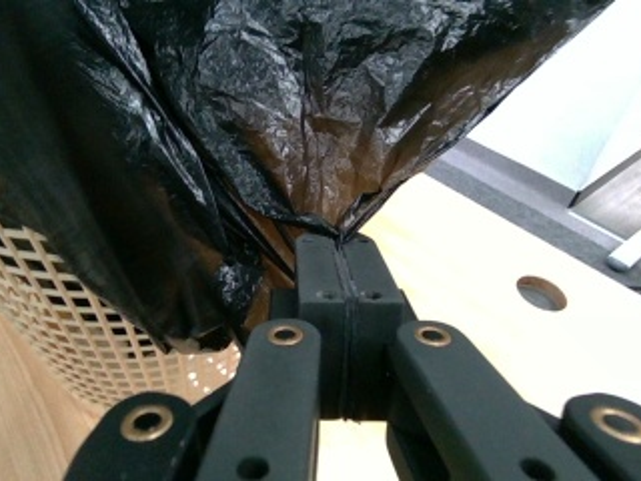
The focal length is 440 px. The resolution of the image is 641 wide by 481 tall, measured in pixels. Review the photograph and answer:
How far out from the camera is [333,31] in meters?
0.128

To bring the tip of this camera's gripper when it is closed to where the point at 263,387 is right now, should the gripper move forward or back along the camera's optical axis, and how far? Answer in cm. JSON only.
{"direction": "back", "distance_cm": 5.4}

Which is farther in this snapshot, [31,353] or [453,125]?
[31,353]

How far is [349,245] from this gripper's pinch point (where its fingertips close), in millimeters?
10

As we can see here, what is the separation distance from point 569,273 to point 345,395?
48.2 centimetres

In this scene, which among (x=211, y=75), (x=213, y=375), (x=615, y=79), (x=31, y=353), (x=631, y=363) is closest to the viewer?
(x=211, y=75)

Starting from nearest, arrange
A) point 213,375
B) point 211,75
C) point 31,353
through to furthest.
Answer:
point 211,75, point 213,375, point 31,353

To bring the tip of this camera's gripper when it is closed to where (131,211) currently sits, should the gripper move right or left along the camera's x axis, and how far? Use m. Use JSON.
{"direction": "left", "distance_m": 0.052}

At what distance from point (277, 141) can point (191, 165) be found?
26mm

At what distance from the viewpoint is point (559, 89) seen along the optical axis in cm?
164.7

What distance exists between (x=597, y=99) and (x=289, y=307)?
1852 mm

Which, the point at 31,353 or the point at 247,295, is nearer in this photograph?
the point at 247,295

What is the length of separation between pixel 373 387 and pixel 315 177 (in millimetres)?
69

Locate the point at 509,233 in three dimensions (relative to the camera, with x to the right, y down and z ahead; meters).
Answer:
(0.224, -0.008, 0.533)

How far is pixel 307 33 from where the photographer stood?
0.423 ft

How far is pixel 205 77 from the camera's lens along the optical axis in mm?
121

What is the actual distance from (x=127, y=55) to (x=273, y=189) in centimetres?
5.2

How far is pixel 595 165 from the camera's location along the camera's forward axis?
5.550 ft

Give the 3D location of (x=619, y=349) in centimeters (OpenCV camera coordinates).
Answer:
(27.3, 10.0, 41.4)

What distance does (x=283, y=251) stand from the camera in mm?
137

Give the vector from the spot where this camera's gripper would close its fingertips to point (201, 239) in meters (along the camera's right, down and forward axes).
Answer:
(-0.038, -0.007, 0.016)

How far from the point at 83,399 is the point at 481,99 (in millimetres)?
278

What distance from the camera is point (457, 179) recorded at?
6.048 ft

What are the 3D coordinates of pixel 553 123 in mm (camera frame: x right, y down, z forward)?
(888, -449, 1714)

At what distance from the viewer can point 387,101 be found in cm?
12.8

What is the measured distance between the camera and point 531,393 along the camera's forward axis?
1.201ft

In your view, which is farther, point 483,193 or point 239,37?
point 483,193
